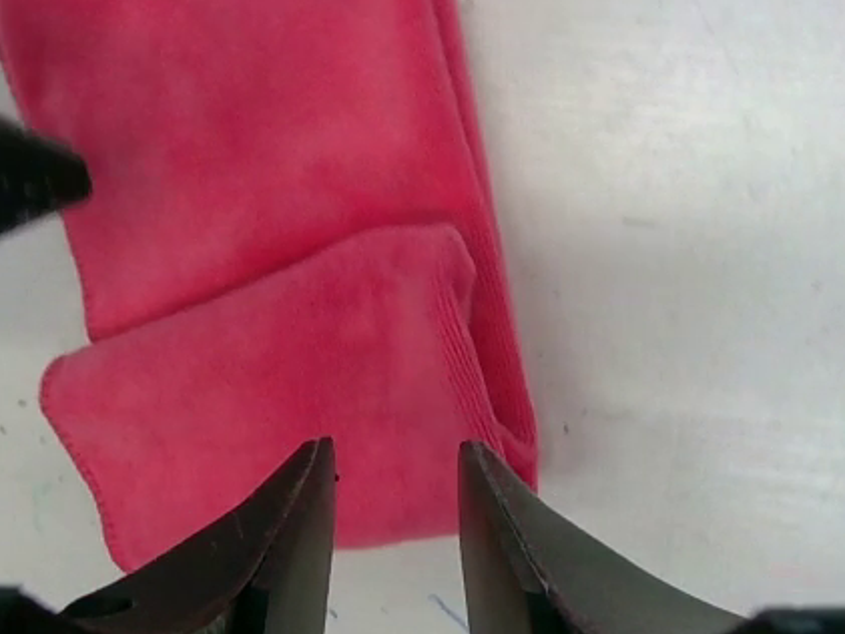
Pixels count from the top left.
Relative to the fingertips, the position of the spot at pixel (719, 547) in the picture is lower.
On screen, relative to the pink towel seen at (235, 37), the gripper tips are lower.
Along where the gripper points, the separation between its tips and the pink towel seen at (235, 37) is 5.8 inches.
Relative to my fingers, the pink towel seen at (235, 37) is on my left.
